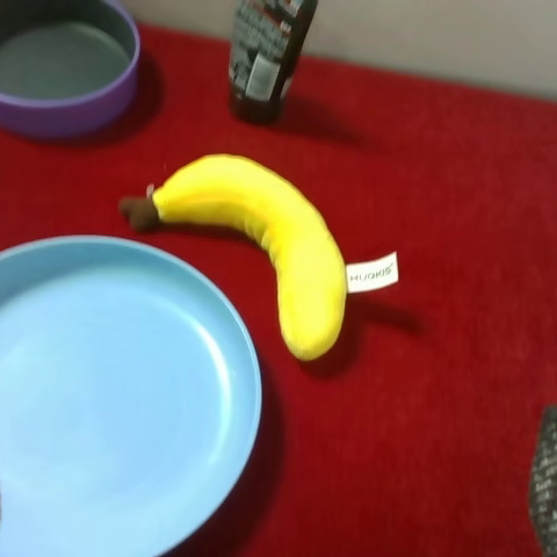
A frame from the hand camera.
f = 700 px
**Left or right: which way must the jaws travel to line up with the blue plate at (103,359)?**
left

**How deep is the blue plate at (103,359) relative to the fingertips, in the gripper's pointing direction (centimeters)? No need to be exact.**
29 centimeters

